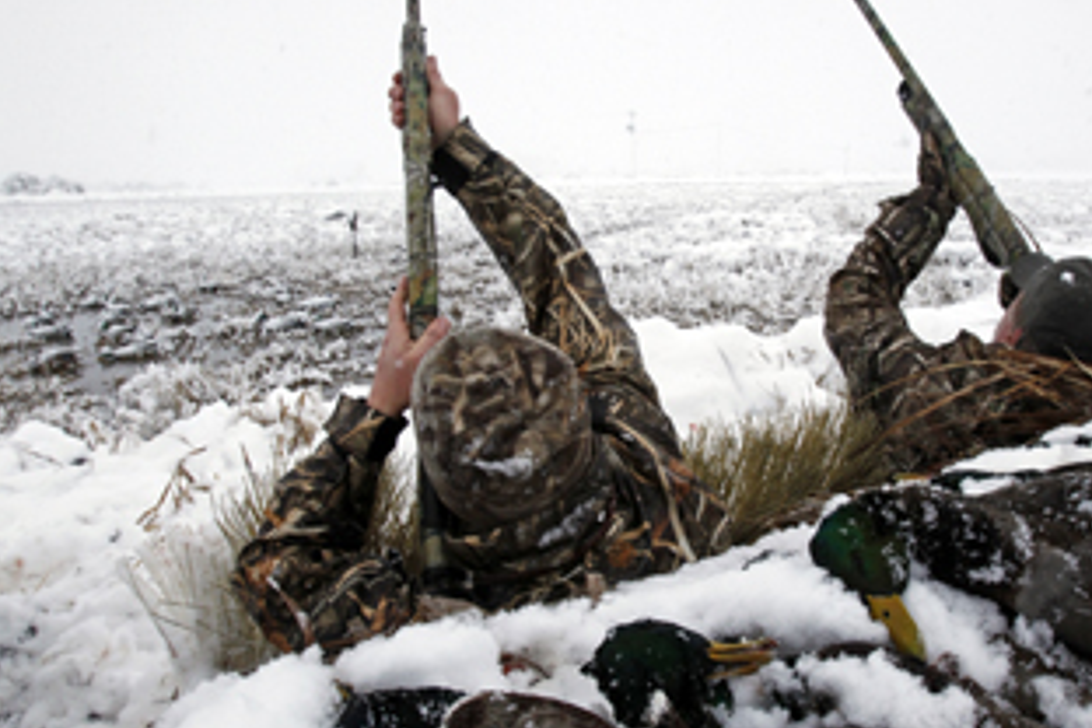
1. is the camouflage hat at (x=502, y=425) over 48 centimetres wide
no
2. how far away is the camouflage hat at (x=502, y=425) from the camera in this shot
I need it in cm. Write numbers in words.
ninety-six centimetres
